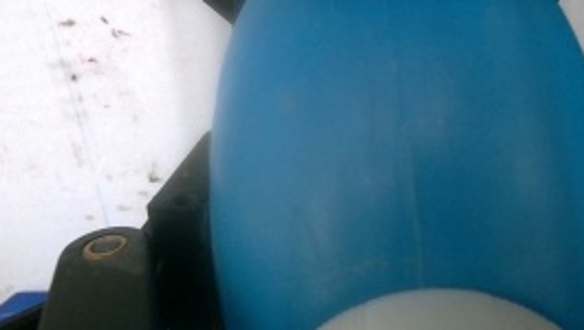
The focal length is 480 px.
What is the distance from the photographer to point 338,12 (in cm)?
7.0

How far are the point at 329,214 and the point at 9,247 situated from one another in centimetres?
35.7

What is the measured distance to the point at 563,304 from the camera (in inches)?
2.41

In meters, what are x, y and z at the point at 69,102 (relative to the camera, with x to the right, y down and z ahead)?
(-0.135, -0.039, 0.305)

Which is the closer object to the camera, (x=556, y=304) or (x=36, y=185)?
(x=556, y=304)

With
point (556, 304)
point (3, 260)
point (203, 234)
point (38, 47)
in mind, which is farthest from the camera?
point (3, 260)

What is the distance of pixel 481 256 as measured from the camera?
6.2 centimetres

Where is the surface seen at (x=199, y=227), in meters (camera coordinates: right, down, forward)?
(-0.015, 0.010, 0.082)

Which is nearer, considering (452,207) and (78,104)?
(452,207)

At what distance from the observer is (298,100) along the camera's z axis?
69 mm

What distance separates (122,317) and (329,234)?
0.03 metres

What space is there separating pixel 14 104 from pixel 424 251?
1.043ft

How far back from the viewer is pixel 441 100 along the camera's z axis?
2.53 inches

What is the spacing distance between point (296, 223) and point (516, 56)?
0.04m

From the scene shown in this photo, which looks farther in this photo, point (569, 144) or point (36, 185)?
point (36, 185)

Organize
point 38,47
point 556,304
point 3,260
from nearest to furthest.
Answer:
point 556,304
point 38,47
point 3,260

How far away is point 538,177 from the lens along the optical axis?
2.45 inches

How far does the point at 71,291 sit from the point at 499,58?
0.07 metres

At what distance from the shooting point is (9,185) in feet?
1.11

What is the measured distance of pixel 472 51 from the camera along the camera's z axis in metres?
0.07

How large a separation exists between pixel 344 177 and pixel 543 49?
3.5 centimetres

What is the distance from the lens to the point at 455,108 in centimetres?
6.4

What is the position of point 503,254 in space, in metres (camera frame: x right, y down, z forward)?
(0.028, 0.012, 0.062)
